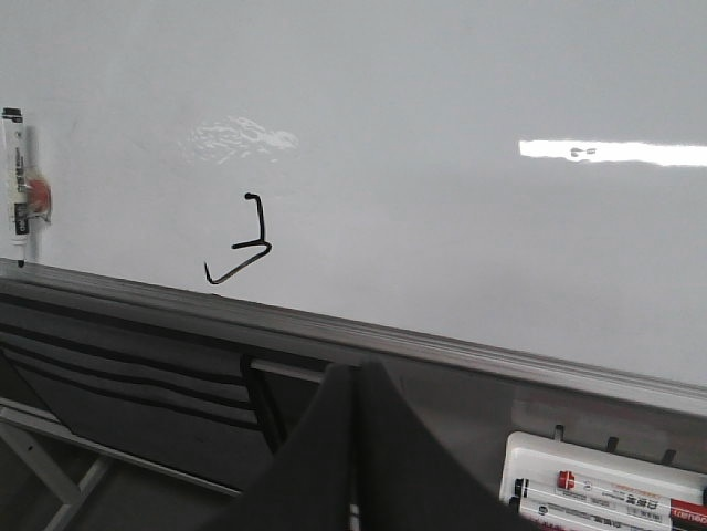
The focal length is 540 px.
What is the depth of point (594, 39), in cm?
30.6
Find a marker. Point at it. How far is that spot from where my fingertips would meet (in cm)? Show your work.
Where the fingertips would meet: at (361, 400), depth ≈ 11.7 cm
Marker: at (13, 127), depth ≈ 46.1 cm
Ahead = object depth − fingertip depth = 46.1 − 11.7 = 34.4 cm
Right of the fingertips ≈ -29.2 cm
Down from the fingertips ≈ -13.8 cm
Distance = √(ahead² + right² + down²) = √(34.4² + (-29.2)² + (-13.8)²) = 47.2 cm
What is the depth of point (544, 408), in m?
0.431
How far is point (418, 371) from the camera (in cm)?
38.7
